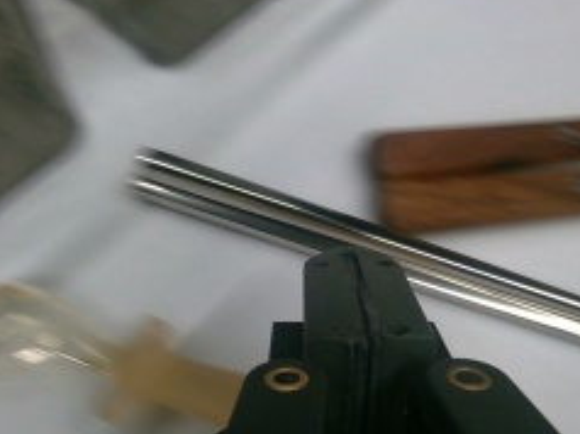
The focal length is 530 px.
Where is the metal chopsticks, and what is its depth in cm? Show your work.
Pixel: (464, 269)
Opposite edges: (470, 305), (484, 263)
Span in the image = sqrt((484 - 470)**2 + (305 - 263)**2) = 44 px
Actual span ~ 1.3 cm
Depth = focal length * actual span / span in the image = 530 * 1.3 / 44 = 15.7 cm
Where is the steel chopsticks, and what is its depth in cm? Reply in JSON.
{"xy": [515, 298], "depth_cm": 15.1}
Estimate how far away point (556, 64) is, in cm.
18.7
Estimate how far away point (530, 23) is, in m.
0.19
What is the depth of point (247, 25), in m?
0.18
